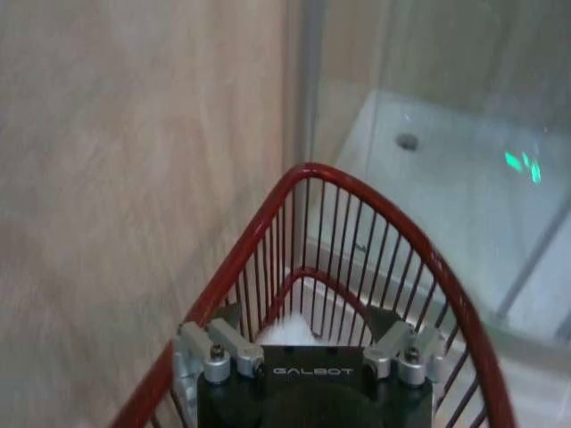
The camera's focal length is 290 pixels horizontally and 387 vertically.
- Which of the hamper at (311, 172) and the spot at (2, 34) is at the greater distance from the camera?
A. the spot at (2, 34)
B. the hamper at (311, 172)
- B
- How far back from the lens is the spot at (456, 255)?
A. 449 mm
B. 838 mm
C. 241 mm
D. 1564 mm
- A
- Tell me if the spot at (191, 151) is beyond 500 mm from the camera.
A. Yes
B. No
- B
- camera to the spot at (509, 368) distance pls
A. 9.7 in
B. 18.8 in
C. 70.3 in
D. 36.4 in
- B
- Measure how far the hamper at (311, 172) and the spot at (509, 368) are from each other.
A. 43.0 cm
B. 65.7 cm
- A
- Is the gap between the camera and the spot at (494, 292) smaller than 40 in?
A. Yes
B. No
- A
